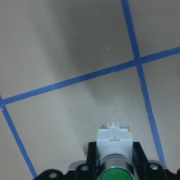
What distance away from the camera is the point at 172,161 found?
318 mm

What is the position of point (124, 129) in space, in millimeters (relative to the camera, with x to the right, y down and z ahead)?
(33, 38, 165)

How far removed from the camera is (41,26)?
271 mm

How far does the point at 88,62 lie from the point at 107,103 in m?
0.077

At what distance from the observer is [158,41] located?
0.872 ft

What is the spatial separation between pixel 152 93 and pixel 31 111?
21.0 centimetres

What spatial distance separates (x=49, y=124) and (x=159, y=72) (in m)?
0.207

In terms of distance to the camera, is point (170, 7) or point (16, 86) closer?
point (170, 7)

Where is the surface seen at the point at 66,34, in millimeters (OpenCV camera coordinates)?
(-37, -86, 272)

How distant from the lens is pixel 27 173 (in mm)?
339

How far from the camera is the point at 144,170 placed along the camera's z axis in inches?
4.30

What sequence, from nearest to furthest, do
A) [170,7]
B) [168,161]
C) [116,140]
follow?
[116,140] → [170,7] → [168,161]

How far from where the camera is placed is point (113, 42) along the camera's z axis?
270mm

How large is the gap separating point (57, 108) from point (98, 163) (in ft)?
0.576

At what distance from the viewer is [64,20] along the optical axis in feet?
0.875

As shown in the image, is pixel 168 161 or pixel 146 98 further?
pixel 168 161

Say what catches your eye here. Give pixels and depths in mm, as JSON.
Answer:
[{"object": "single button", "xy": [114, 144], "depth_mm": 148}]

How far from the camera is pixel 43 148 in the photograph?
0.324m
